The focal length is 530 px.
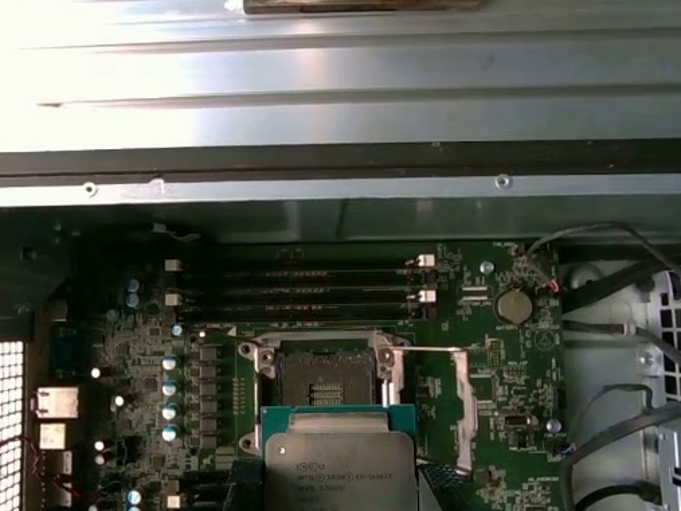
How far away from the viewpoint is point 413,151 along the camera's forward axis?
0.180 metres

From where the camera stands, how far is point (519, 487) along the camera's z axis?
0.311 metres

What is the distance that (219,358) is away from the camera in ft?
1.028

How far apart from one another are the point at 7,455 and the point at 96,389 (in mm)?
60

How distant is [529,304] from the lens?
1.048 ft

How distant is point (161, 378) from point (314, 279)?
0.110m

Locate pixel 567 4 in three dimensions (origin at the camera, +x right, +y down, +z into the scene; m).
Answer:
(0.142, -0.158, 0.347)

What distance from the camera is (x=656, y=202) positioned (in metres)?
0.253

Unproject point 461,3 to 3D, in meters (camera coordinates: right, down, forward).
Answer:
(0.076, -0.159, 0.345)

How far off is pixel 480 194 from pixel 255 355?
0.596ft

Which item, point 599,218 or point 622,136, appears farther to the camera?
point 622,136

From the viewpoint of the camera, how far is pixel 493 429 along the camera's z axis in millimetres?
315

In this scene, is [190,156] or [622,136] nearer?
[190,156]

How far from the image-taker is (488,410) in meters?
0.316

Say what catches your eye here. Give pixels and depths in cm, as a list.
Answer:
- cpu cover [466,398]: 31.7 cm

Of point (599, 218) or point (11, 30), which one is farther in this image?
point (11, 30)

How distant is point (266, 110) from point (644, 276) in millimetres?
256

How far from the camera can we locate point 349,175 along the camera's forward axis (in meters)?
0.179
